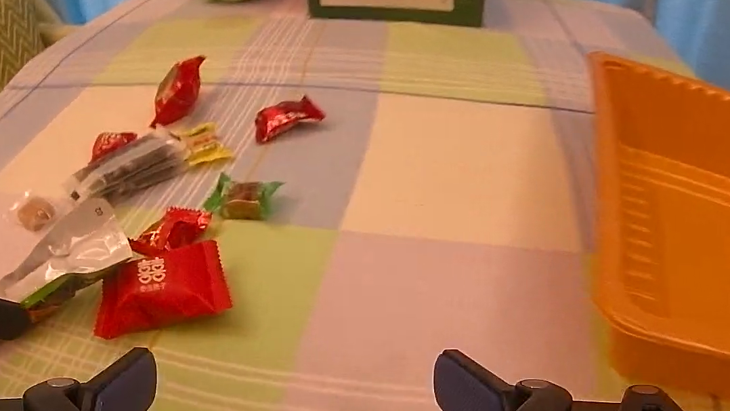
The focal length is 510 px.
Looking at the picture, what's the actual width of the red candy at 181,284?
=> Around 0.034 m across.
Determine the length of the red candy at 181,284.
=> around 0.064 m
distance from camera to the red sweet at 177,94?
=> It's roughly 0.383 m from the lens.
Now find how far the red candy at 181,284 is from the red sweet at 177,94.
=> They're about 0.199 m apart.
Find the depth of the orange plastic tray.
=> 0.228 m, roughly.
